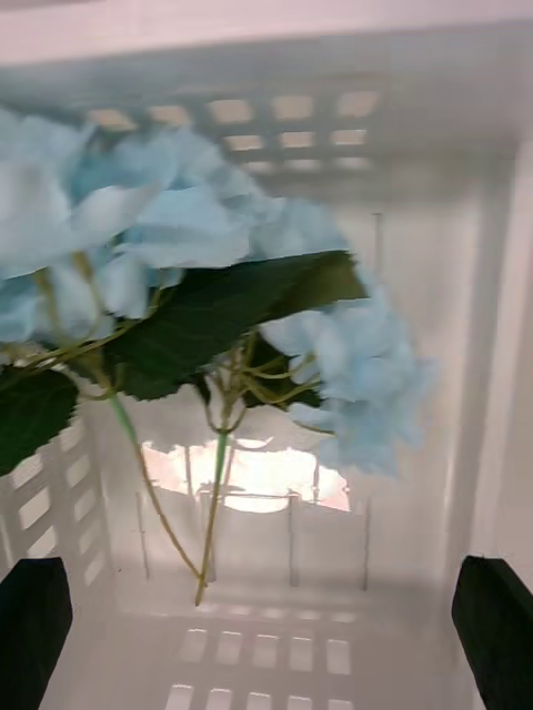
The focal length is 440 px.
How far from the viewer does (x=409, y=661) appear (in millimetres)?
289

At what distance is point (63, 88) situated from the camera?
0.145 metres

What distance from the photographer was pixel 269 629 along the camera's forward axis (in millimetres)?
311

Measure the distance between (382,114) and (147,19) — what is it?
10.0cm

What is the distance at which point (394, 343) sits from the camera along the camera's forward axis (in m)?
0.174

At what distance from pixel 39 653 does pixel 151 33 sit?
16.3 cm

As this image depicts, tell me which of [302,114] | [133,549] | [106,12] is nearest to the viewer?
[106,12]

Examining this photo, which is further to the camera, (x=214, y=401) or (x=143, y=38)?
(x=214, y=401)

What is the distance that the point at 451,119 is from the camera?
185 millimetres

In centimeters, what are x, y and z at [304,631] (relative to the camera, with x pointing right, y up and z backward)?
(2.9, -19.8, -30.8)

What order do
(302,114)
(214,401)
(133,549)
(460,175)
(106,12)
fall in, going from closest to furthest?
(106,12)
(302,114)
(460,175)
(214,401)
(133,549)

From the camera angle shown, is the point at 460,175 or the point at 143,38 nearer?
the point at 143,38

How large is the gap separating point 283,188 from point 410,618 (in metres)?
0.301

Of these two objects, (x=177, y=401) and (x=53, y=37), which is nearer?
(x=53, y=37)

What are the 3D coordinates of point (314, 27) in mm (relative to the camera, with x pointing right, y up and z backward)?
(14, 92, -121)

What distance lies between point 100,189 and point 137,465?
20.1 cm

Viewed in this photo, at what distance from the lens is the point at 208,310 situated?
0.156 metres

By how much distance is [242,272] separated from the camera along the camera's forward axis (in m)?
0.159

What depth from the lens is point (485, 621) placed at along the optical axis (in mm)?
90

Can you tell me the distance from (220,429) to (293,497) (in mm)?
84

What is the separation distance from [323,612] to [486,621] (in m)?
0.257

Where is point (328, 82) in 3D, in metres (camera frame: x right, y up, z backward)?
(0.022, 0.096, -0.151)

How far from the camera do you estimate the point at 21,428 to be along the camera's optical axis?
186 mm
